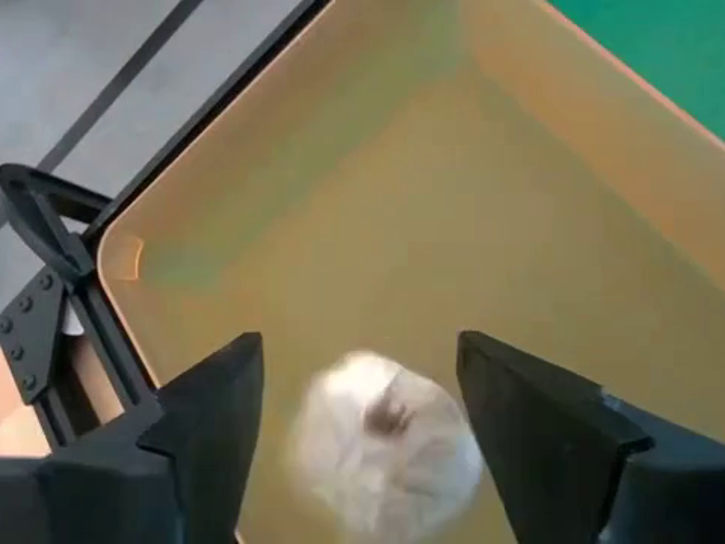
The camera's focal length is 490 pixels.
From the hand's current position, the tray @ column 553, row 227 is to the right.
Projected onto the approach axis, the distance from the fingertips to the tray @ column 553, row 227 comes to 9.7 cm.
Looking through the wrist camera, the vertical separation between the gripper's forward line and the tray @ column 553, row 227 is 0.6 cm up.
